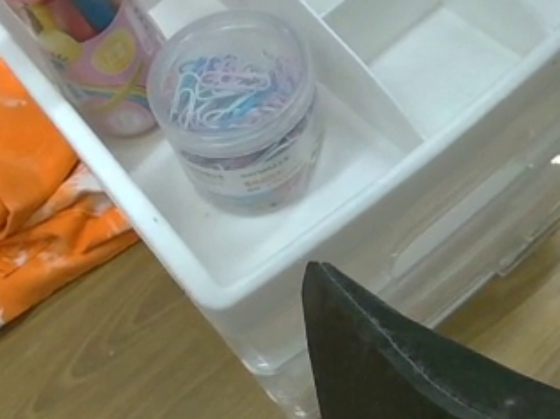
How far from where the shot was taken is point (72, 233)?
49.1 cm

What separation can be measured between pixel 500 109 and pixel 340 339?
0.166 m

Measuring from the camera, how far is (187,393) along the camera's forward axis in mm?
458

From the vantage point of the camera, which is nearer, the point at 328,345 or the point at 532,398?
the point at 532,398

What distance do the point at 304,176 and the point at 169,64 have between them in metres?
0.067

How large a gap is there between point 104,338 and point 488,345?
0.826ft

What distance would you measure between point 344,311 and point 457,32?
205 millimetres

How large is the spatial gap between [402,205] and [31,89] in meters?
0.146

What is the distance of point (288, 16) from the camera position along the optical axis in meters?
0.278

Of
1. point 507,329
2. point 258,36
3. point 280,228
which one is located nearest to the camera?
point 258,36

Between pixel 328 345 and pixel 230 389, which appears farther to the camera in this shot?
pixel 230 389

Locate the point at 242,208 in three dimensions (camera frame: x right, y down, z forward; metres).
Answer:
(-0.015, 0.000, 0.274)

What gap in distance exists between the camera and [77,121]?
0.241m

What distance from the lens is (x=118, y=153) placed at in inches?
11.67

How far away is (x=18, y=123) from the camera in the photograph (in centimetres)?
49.8

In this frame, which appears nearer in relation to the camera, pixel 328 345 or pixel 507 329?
pixel 328 345

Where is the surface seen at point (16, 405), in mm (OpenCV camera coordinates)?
(-185, 139, 471)

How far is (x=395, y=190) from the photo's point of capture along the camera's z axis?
256 millimetres

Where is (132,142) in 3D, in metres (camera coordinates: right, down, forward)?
(-0.065, -0.029, 0.298)

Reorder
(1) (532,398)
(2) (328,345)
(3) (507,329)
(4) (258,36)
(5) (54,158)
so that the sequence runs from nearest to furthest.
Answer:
(1) (532,398) < (2) (328,345) < (4) (258,36) < (3) (507,329) < (5) (54,158)

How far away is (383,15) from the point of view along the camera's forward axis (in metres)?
0.281

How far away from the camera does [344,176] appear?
10.96 inches

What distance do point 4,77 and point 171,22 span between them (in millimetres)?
286
